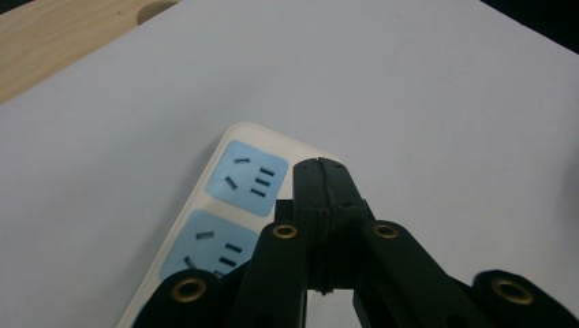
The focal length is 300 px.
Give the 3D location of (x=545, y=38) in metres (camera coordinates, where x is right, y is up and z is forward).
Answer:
(0.267, 0.131, 0.308)

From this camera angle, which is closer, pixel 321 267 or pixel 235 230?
pixel 321 267

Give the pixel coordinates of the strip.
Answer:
(226, 205)

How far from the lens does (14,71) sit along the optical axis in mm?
211

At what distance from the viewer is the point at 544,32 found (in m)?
0.316

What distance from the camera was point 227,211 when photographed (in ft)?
0.465

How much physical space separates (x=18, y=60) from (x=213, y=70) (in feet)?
0.471

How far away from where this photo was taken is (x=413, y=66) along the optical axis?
10.02 inches

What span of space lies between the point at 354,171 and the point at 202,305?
15.9 cm

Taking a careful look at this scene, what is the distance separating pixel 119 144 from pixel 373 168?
16.3 cm

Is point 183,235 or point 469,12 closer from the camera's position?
point 183,235

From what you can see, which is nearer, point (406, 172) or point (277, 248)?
point (277, 248)

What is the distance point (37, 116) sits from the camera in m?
0.177

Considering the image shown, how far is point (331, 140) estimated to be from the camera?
0.207 metres

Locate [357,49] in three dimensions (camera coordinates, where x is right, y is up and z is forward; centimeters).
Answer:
(5.7, 9.7, 25.1)

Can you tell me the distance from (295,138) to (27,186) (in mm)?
155

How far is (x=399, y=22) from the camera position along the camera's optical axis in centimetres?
27.8

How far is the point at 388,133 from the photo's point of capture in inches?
8.58
